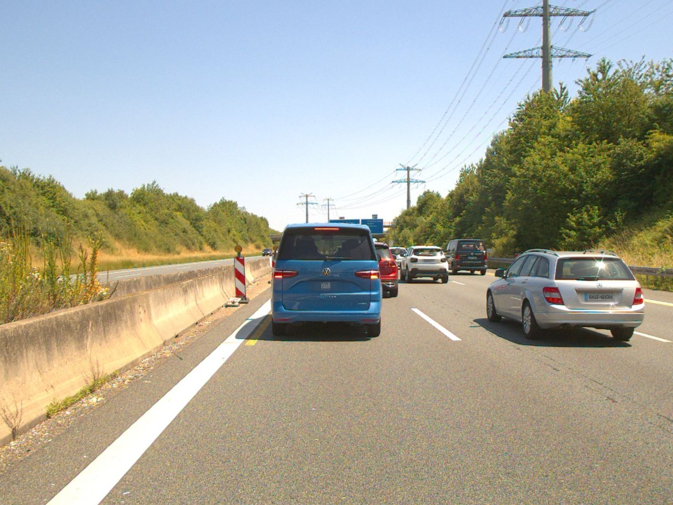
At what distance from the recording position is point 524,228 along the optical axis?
56.4 metres

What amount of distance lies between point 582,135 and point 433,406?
166 ft

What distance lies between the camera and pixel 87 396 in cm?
715

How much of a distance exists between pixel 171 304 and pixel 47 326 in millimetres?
5466

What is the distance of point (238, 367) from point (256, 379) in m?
0.99

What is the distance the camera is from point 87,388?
23.6ft

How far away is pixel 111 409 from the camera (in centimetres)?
668

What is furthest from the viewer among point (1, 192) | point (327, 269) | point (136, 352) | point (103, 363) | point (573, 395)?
point (1, 192)

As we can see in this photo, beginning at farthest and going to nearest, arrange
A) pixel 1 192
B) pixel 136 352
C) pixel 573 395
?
pixel 1 192 → pixel 136 352 → pixel 573 395

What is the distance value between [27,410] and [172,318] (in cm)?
629

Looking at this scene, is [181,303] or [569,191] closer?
[181,303]

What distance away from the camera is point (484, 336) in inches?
480

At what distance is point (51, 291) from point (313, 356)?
355 centimetres

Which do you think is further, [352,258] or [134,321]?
[352,258]

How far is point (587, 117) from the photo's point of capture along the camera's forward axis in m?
53.6

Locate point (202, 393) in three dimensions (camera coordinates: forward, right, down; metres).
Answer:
(7.43, -1.39, 1.39)

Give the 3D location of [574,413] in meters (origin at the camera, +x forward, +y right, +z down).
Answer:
(6.58, 2.19, 1.41)

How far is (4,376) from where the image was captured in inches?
227

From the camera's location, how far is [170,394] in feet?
24.3

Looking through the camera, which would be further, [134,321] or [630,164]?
[630,164]

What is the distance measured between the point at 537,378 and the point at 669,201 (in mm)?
37019

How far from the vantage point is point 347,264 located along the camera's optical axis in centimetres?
1166

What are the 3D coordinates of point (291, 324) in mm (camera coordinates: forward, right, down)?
(12376, -770, 1179)
